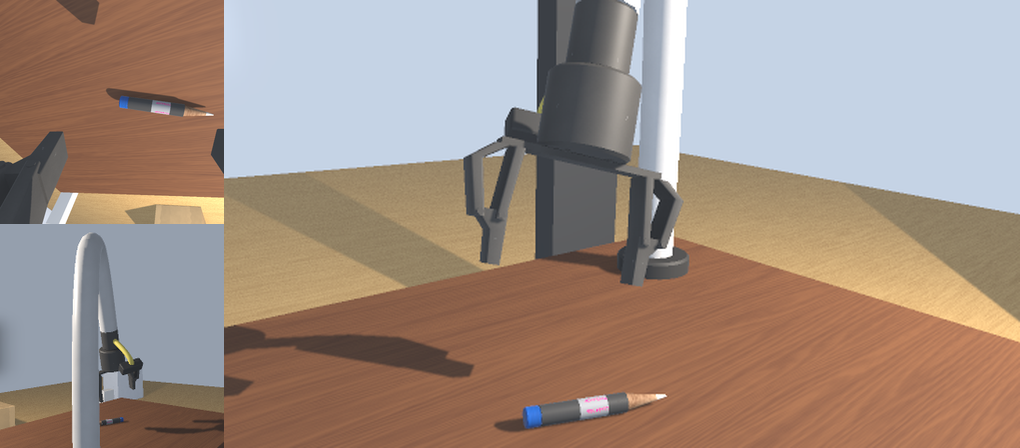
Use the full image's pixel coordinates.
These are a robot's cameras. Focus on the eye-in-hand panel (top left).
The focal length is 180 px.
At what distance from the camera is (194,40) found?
0.16 m

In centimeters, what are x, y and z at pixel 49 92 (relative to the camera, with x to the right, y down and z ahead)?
(-8.5, -2.7, 25.7)

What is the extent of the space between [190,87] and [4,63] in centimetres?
23.1

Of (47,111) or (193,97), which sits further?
(47,111)

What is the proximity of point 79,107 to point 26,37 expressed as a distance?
10.2 centimetres

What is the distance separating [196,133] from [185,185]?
0.13 m

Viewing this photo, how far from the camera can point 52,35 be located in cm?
19.9

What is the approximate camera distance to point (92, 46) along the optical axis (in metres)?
0.19

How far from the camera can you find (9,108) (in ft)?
1.00

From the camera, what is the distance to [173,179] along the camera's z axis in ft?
1.03

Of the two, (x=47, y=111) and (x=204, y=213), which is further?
(x=204, y=213)

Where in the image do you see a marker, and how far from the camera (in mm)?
(159, 107), 204 mm

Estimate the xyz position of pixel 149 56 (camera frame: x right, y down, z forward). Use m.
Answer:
(0.038, -0.056, 0.183)

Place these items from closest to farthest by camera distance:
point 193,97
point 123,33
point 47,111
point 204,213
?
point 123,33 < point 193,97 < point 47,111 < point 204,213

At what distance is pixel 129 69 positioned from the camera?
0.20 meters

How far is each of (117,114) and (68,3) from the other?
13.7cm

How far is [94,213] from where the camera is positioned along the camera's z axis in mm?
2423

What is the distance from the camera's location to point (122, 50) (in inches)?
7.39
